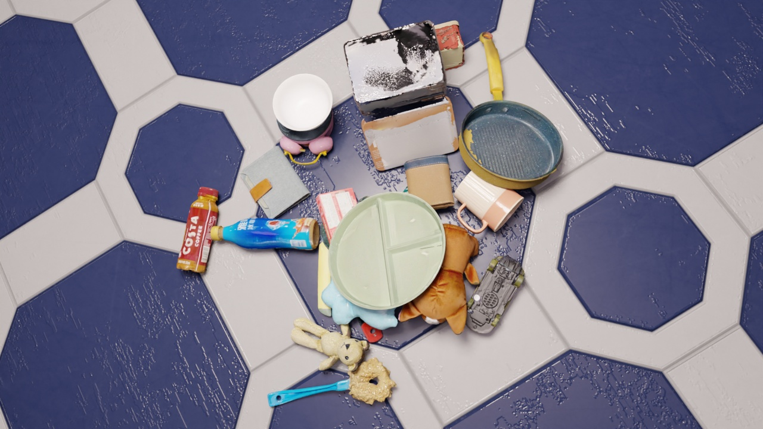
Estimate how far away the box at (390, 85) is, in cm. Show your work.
Edge pixels: (385, 30), (417, 158)
Actual span ~ 25.3 cm
Span in the image = sqrt((417 - 385)**2 + (158 - 30)**2) = 132 px
Focal length ~ 550 px
Depth = focal length * actual span / span in the image = 550 * 25.3 / 132 = 105.4 cm
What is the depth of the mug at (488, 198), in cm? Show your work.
Edge pixels: (455, 190), (511, 215)
Actual span ~ 11.9 cm
Span in the image = sqrt((511 - 455)**2 + (215 - 190)**2) = 61 px
Depth = focal length * actual span / span in the image = 550 * 11.9 / 61 = 107.3 cm
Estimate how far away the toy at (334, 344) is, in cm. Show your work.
Edge pixels: (290, 335), (368, 347)
Actual span ~ 15.1 cm
Span in the image = sqrt((368 - 290)**2 + (347 - 335)**2) = 79 px
Depth = focal length * actual span / span in the image = 550 * 15.1 / 79 = 105.1 cm
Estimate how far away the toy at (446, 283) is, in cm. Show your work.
Edge pixels: (459, 226), (427, 322)
Actual span ~ 18.9 cm
Span in the image = sqrt((459 - 427)**2 + (322 - 226)**2) = 101 px
Depth = focal length * actual span / span in the image = 550 * 18.9 / 101 = 102.9 cm
